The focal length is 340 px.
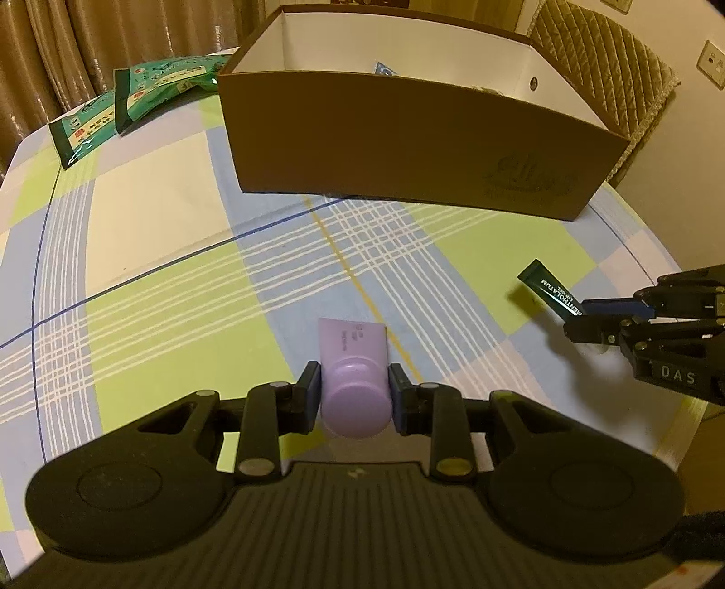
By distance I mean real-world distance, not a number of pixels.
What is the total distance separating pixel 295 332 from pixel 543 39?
953 mm

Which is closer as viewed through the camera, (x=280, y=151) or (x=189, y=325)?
(x=189, y=325)

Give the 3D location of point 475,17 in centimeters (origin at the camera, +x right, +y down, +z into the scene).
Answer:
(31.4, -71.7, 63.8)

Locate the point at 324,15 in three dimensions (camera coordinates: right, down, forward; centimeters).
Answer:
(-3.9, -34.0, 31.8)

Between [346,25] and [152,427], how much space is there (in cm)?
44.9

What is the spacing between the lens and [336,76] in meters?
0.19

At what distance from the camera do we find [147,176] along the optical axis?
11.53 inches

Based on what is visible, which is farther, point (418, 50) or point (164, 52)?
point (164, 52)

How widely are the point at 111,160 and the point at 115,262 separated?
170 millimetres

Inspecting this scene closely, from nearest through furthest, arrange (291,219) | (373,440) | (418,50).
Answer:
(373,440) → (291,219) → (418,50)

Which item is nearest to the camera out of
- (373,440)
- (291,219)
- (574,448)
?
(574,448)

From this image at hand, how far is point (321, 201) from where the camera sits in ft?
0.94

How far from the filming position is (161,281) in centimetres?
23.5

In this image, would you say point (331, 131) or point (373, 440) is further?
point (331, 131)

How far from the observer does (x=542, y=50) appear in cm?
30.6

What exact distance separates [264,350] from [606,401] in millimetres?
266

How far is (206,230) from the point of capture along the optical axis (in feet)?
0.86

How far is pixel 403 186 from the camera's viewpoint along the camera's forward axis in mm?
277

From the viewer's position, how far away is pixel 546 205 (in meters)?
0.28

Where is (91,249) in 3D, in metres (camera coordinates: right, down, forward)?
(-0.249, -0.037, 0.245)

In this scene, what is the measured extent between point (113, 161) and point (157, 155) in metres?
0.07

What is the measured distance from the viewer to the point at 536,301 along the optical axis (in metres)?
0.25

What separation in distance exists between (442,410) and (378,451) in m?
0.13
